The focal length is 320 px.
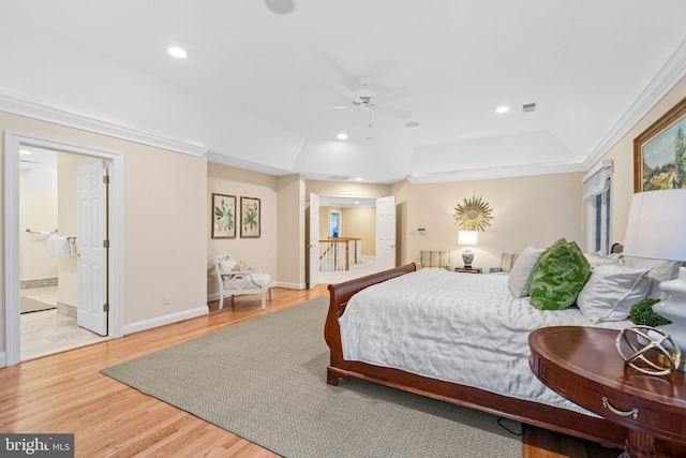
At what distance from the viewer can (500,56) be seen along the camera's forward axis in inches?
115

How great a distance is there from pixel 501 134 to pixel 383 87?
274 cm

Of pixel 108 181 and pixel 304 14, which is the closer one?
pixel 304 14

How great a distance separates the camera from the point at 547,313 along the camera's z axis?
2016 mm

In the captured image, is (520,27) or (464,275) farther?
(464,275)

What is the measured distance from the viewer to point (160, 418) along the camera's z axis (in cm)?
214

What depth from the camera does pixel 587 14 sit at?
7.45ft

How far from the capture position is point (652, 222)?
1.24 meters

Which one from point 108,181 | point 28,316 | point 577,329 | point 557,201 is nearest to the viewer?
point 577,329

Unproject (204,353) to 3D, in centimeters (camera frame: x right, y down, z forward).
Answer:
(-141, 127, 323)

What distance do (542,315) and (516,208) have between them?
179 inches

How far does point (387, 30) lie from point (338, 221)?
34.9ft

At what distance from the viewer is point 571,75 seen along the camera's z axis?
3.14 metres

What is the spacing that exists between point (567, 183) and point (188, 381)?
6.32 meters

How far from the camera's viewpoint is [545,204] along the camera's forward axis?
573cm

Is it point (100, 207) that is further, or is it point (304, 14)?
point (100, 207)

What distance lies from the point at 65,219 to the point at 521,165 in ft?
23.9

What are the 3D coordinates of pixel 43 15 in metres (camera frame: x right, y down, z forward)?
(-2.29, -1.63, 2.43)

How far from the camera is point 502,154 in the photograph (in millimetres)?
5648

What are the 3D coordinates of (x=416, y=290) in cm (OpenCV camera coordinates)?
(61, 51, 263)

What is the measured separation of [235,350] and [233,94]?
9.65 ft

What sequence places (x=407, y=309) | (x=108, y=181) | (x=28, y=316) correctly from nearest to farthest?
(x=407, y=309) < (x=108, y=181) < (x=28, y=316)

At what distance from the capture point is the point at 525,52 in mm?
2834
